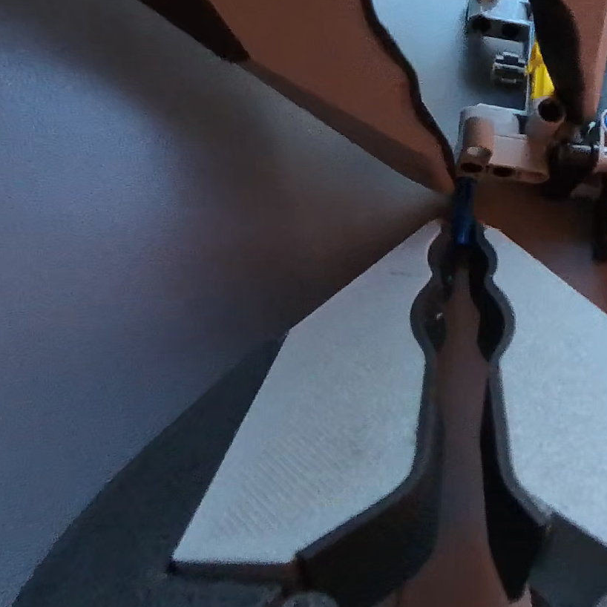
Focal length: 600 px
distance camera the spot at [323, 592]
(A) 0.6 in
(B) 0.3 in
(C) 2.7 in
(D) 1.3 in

(C) 2.7 in

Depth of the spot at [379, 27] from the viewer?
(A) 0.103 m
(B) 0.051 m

(A) 0.103 m

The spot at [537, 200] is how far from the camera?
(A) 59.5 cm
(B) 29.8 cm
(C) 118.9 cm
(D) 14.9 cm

(D) 14.9 cm

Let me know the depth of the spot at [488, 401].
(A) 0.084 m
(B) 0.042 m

(A) 0.084 m

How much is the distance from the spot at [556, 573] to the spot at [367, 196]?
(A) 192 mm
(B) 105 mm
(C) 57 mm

(B) 105 mm

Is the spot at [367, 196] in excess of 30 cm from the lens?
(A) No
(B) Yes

(A) No

